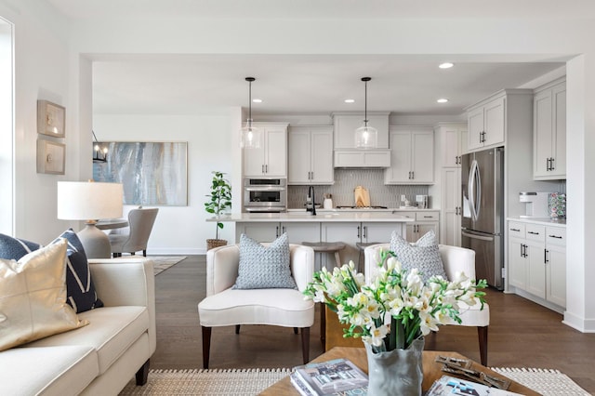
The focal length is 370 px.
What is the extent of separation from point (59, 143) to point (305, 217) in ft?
7.72

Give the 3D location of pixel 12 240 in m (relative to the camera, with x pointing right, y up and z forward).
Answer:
(-1.40, -0.21, 1.82)

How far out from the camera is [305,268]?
262cm

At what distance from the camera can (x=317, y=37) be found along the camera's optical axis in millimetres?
3092

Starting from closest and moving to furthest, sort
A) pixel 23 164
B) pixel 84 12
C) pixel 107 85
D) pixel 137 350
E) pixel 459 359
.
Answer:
pixel 459 359
pixel 137 350
pixel 23 164
pixel 84 12
pixel 107 85

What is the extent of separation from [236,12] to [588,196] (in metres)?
3.25

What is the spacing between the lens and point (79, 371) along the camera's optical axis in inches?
56.6

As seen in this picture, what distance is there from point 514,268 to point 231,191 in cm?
412

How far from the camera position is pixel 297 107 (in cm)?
604

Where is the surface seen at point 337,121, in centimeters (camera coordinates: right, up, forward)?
(67, 131, 629)

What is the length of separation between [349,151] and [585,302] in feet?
12.9

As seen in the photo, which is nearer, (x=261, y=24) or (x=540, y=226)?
(x=261, y=24)

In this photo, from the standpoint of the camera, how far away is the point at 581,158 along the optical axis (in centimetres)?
309

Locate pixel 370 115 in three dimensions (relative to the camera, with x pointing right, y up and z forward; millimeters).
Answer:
(1244, 1402, 6285)

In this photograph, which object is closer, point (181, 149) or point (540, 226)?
point (540, 226)

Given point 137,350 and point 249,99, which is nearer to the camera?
point 137,350

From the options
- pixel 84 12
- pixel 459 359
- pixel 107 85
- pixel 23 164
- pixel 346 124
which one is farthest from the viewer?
pixel 346 124

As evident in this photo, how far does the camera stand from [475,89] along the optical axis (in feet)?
16.4

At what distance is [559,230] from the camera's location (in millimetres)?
3492

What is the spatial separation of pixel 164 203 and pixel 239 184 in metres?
1.59

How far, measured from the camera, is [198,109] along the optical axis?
239 inches

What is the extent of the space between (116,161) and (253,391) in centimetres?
563

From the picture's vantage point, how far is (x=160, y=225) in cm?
658
